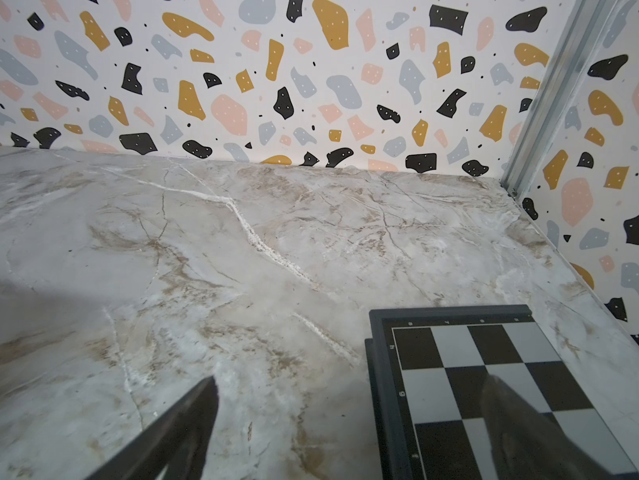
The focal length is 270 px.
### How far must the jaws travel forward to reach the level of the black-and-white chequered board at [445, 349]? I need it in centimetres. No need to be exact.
~7 centimetres

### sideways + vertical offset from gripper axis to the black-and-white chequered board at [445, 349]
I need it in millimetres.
61 millimetres to the right, then 51 millimetres down

